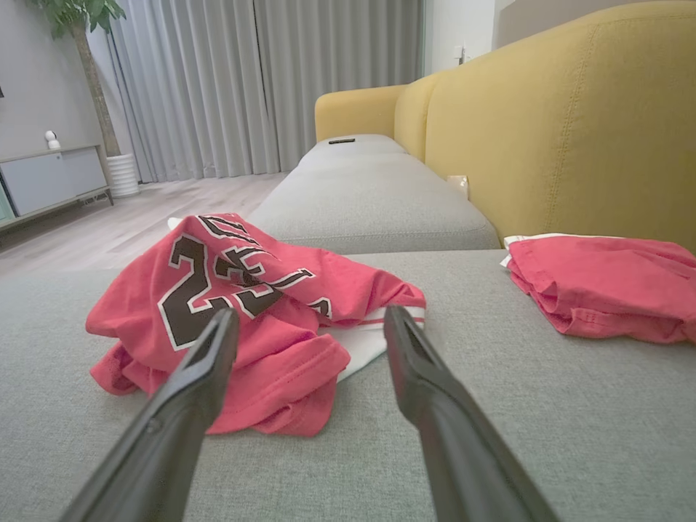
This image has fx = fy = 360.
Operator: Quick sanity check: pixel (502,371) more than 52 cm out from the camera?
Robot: no
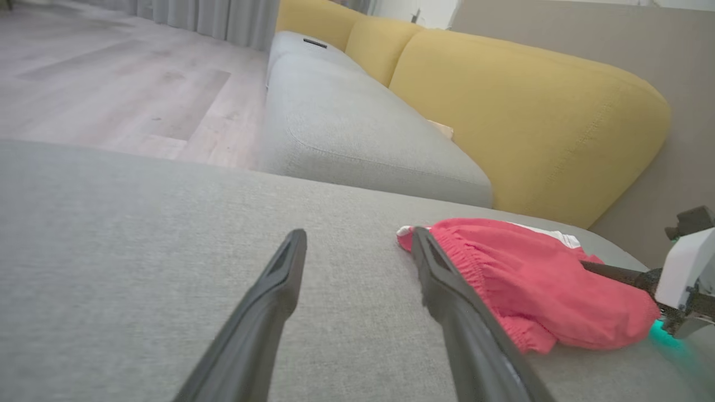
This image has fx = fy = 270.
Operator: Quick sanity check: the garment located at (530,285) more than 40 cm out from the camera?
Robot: no
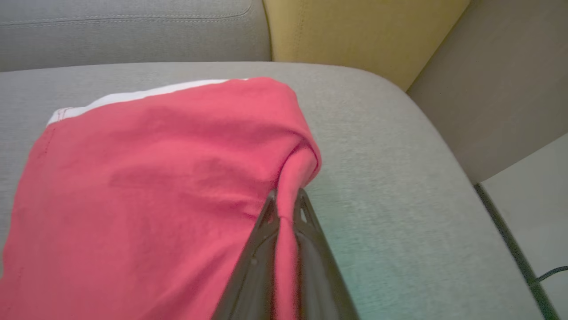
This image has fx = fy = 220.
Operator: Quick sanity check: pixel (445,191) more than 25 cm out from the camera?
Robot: no
